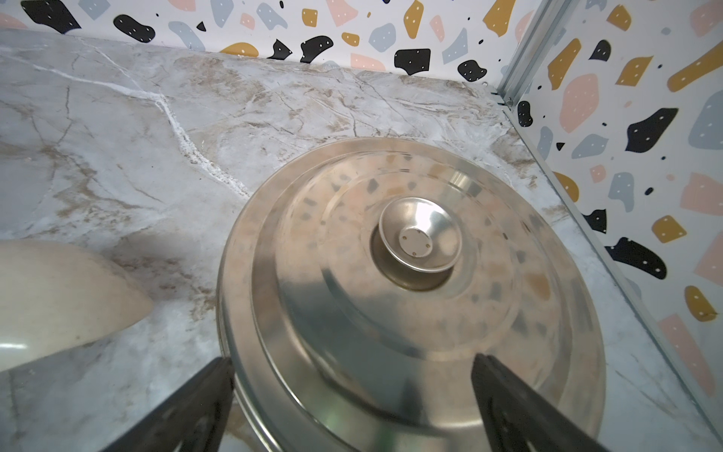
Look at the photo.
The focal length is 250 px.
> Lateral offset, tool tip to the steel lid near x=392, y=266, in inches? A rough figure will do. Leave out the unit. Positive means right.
+1
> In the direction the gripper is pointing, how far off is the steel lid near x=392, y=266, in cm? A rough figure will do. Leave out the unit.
7
